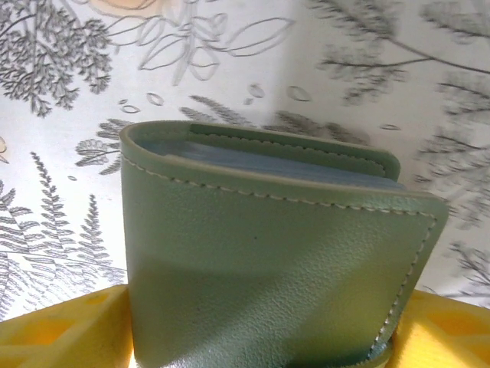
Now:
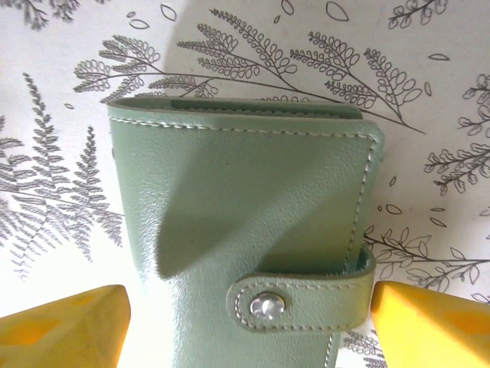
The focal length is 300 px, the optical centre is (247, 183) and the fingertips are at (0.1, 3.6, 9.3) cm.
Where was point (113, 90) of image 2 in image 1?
[111, 163]
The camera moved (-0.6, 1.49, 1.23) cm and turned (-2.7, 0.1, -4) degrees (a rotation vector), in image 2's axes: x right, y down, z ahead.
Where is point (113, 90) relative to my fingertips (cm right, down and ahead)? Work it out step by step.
Match in image 1: (111, 163)
Lens distortion: small
With the camera's turn undone = (111, 163) rotated by (2.7, -0.1, 4) degrees = (112, 139)
Disparity in y = 139 - 90 = 49 px
Pixels from centre = 139 - 183 = -44 px
Depth = (focal length * move down - pixels from centre * move ahead) / disparity = (300 * 1.49 - (-44) * 1.23) / 49 = (447 - (-54.12)) / 49 = 501.12 / 49 = 10.2 cm
Right of the camera = (x - centre x) * depth / focal length = (113 - 247) * 10.2 / 300 = -4.6 cm
Down from the camera = (y - centre y) * depth / focal length = (90 - 183) * 10.2 / 300 = -3.2 cm
Offset = (right, down, depth) - fingertips = (-4.6, -3.2, 10.2) - (0.1, 3.6, 9.3) = (-4.7, -6.8, 0.9) cm
Between the fingers? no
